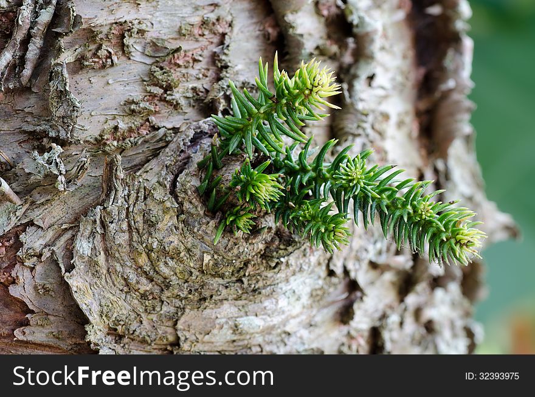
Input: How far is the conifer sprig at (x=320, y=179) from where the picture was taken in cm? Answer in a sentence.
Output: The distance from the camera to the conifer sprig at (x=320, y=179) comes out to 35.8 cm.
